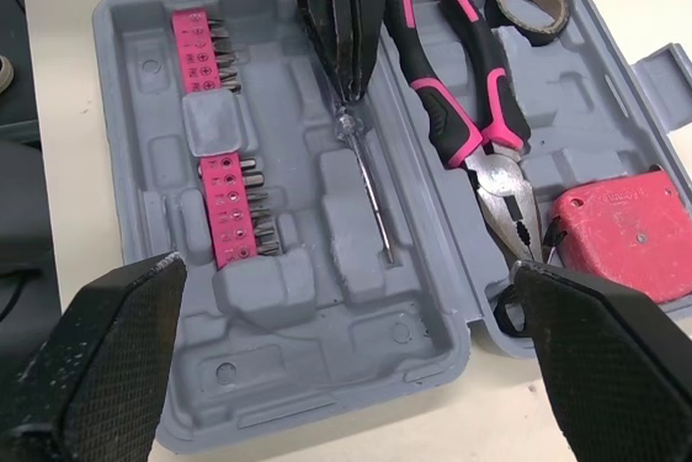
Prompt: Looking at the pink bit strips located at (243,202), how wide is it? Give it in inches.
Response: 0.6 inches

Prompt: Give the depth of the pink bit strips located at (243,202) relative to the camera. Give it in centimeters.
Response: 19.3 centimeters

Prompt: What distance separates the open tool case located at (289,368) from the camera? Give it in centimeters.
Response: 17.8 centimeters

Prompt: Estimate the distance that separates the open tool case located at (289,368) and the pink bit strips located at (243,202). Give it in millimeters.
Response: 67 millimeters

